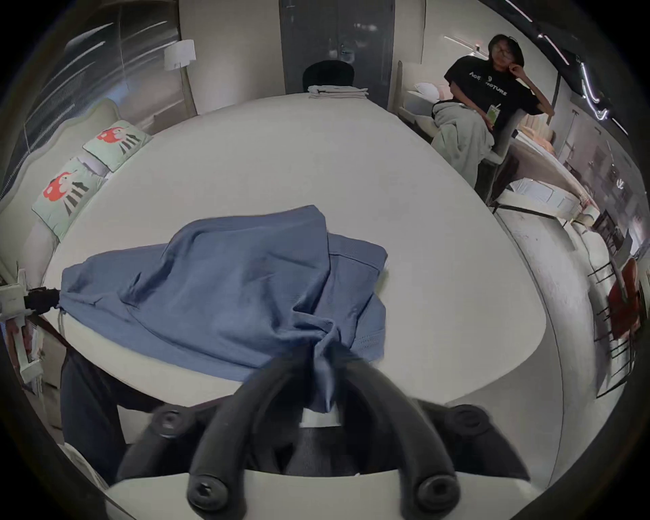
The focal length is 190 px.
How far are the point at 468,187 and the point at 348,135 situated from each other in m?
0.281

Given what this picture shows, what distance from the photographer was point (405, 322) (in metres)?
0.154

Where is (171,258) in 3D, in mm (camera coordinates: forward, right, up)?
(180, -182, 4)

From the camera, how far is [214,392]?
0.117m

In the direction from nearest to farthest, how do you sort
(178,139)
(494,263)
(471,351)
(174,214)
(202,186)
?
(471,351) < (494,263) < (174,214) < (202,186) < (178,139)

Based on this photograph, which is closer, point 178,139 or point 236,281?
point 236,281

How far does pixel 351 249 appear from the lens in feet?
0.592

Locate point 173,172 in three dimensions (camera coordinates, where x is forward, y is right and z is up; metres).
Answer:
(0.334, -0.364, 0.213)

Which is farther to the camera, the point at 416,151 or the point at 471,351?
the point at 416,151

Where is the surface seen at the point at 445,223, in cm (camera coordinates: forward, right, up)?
(22.3, 16.2, 5.0)

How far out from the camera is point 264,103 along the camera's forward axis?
759 millimetres

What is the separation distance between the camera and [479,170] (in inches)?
31.82

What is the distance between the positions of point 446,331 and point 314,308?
0.402 feet

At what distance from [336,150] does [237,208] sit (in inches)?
8.74

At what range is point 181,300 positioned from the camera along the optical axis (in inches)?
6.00

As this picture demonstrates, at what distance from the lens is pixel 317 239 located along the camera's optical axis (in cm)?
19.6

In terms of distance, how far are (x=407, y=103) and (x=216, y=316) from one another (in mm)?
2908

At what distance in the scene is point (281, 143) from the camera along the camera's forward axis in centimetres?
36.0

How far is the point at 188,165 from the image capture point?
34.2 centimetres

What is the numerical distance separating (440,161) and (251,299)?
0.443 m

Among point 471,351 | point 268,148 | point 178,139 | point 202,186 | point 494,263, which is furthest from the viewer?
point 178,139

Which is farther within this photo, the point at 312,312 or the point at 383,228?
the point at 383,228

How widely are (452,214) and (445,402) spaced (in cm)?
24.1
